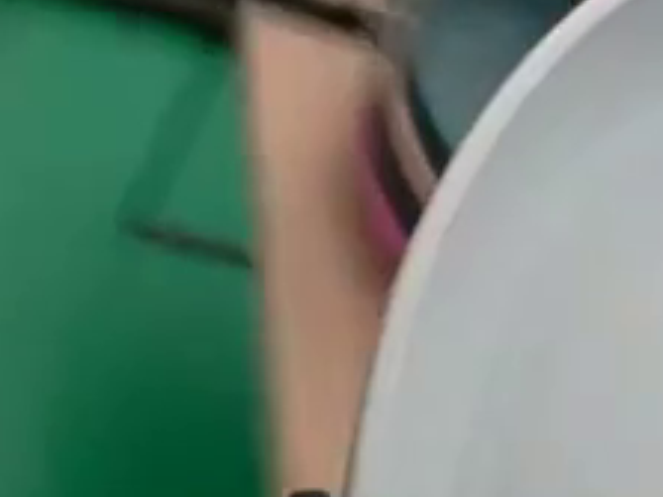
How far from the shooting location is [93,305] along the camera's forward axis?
45.2 cm

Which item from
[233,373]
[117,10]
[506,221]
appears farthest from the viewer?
[117,10]

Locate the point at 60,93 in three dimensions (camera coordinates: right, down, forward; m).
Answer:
(-0.151, -0.085, 0.534)

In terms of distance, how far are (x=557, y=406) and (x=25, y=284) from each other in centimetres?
34.6

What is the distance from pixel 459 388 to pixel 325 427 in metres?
0.15

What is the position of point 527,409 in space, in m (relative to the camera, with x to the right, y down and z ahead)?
(0.028, 0.023, 0.140)

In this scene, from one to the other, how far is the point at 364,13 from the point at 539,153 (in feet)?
1.97

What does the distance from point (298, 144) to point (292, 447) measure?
132mm

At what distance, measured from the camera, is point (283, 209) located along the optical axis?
1.102 ft

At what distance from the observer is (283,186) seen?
0.34m

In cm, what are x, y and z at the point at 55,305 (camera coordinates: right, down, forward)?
(-13.0, 2.6, 44.1)

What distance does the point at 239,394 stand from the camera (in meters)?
0.46

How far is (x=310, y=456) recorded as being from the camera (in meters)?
0.27

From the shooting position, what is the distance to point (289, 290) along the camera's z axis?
0.31m

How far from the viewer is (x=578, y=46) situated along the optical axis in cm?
13.2

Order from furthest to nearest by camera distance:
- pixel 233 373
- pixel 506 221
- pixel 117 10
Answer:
pixel 117 10
pixel 233 373
pixel 506 221

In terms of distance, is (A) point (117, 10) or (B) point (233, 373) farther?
(A) point (117, 10)

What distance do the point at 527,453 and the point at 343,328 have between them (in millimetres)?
174

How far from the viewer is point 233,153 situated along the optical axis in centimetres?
57.2

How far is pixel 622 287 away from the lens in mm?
149

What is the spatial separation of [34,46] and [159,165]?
0.331ft
